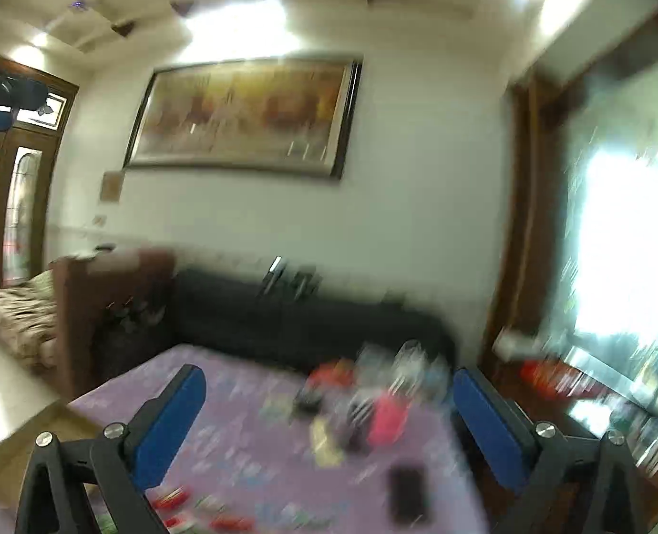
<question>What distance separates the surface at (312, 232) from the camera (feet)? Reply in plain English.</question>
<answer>The camera sees the surface at (312, 232) at a depth of 6.2 feet.</answer>
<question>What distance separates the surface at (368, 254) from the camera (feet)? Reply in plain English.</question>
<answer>The camera sees the surface at (368, 254) at a depth of 6.1 feet.</answer>
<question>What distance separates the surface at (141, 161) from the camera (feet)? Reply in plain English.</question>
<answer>The camera sees the surface at (141, 161) at a depth of 6.6 feet.</answer>
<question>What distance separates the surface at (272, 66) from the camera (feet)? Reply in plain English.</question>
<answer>The camera sees the surface at (272, 66) at a depth of 6.1 feet.</answer>
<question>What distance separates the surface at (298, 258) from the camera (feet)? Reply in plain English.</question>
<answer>The camera sees the surface at (298, 258) at a depth of 6.3 feet.</answer>
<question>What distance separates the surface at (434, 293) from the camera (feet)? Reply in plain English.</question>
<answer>The camera sees the surface at (434, 293) at a depth of 6.0 feet.</answer>
